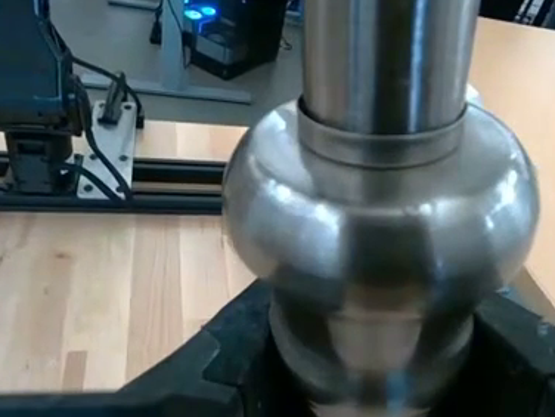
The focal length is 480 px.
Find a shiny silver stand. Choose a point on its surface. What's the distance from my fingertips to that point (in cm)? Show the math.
Where the fingertips would meet: pixel (358, 289), depth: about 10.9 cm
Shiny silver stand: pixel (384, 210), depth: about 5.8 cm
Ahead = object depth - fingertip depth = 5.8 - 10.9 = -5.1 cm
Right of the fingertips: about -0.2 cm
Down from the fingertips: about -1.8 cm
Distance = sqrt(ahead^2 + right^2 + down^2) = sqrt((-5.1)^2 + (-0.2)^2 + (-1.8)^2) = 5.4 cm
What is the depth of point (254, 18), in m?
2.246
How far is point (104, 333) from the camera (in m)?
0.387
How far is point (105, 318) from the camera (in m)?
0.396
